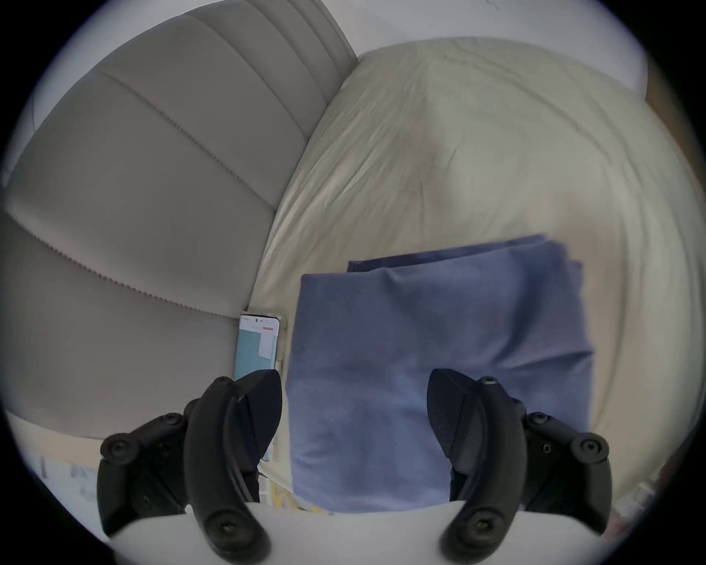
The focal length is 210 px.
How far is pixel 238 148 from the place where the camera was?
0.686 ft

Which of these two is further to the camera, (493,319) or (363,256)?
(363,256)

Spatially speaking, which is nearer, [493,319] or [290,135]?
[493,319]

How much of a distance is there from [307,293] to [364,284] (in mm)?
62

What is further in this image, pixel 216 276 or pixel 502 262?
pixel 216 276

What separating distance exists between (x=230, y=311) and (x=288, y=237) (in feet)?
0.38

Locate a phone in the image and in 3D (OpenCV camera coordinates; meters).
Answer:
(259, 346), at (-0.103, 0.068, 0.207)

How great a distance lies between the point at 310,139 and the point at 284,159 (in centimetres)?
8.6

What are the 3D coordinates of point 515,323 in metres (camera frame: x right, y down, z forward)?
(0.129, 0.032, 0.132)

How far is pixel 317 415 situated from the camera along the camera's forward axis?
0.17 m

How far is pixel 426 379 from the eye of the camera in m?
0.15

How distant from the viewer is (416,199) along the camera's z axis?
0.650 feet

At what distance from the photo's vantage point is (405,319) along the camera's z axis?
16.8 cm

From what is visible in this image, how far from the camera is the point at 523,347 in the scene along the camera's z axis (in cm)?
12.3

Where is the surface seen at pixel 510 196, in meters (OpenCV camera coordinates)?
(0.157, -0.086, 0.159)

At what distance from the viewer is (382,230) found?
20.3 centimetres

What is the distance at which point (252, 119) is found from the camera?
0.706ft

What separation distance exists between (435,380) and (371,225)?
6.26 inches

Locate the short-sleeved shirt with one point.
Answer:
(440,363)
